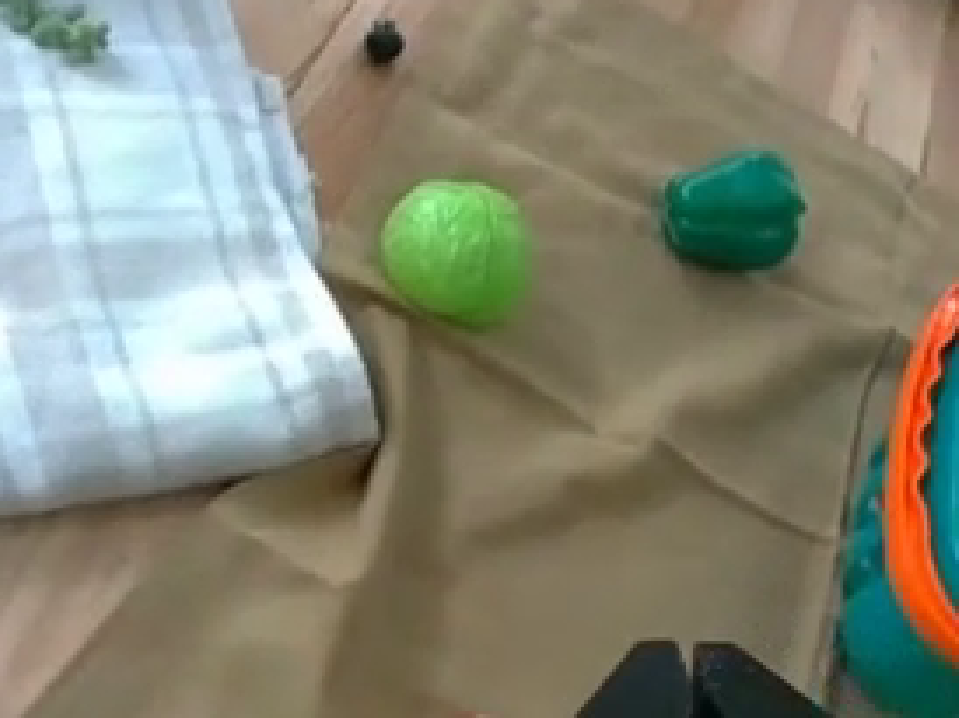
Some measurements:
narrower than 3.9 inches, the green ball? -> yep
